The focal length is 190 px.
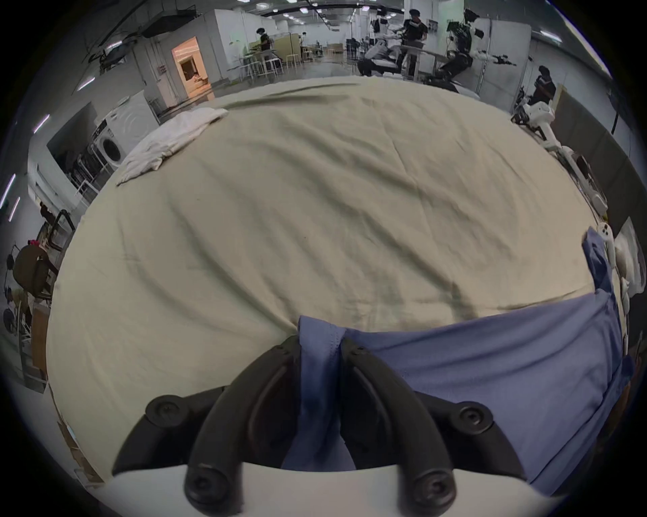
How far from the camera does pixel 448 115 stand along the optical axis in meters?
0.26

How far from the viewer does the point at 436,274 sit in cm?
11.0

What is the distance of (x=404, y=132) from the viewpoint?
0.20m

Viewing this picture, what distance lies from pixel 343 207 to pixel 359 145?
3.95 inches

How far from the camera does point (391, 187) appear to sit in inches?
5.87

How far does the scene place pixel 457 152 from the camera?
0.596ft

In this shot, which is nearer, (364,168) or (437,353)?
(437,353)

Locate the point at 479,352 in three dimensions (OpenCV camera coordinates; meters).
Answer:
(0.091, 0.054, 0.078)

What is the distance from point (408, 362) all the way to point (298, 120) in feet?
1.03

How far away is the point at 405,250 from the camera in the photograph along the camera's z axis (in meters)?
0.12

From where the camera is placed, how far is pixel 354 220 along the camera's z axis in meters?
0.13

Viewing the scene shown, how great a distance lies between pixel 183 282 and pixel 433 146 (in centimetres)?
29.9

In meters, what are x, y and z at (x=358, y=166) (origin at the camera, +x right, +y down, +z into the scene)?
(0.033, -0.088, 0.165)

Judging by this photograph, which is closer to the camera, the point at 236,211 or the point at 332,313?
the point at 332,313

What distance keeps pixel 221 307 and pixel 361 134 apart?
0.23 meters

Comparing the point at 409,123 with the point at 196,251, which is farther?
the point at 409,123

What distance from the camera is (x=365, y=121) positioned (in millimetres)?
219

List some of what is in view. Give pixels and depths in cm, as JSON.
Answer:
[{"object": "bed", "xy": [315, 210], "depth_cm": 14.1}]
